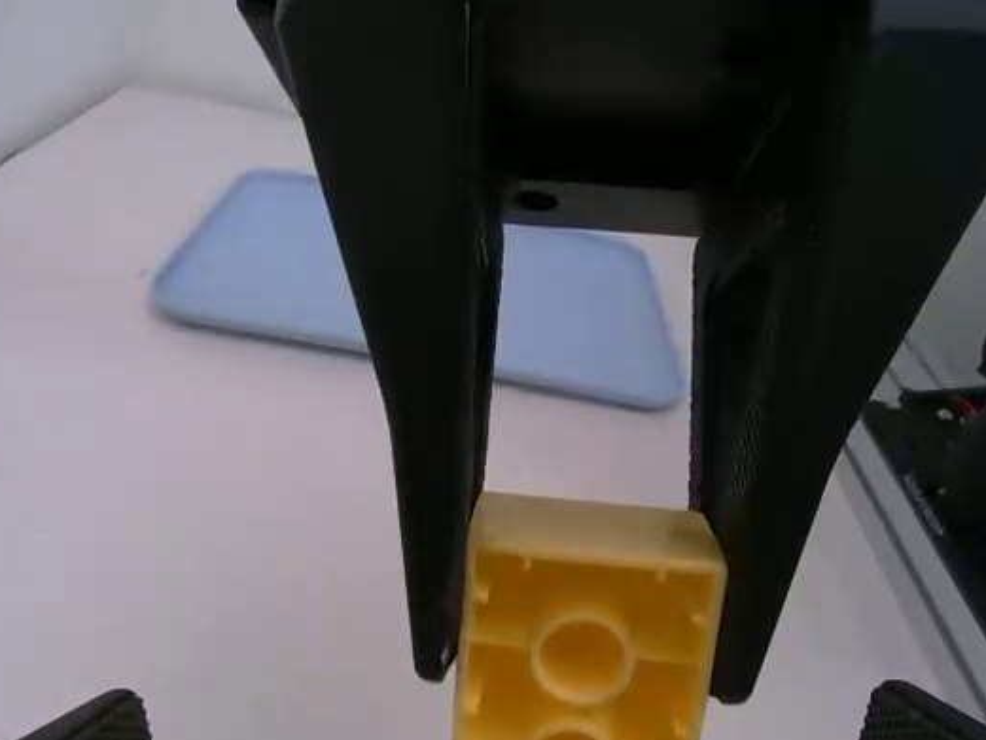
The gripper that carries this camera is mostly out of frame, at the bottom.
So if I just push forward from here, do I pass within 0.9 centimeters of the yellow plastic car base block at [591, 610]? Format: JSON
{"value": false}
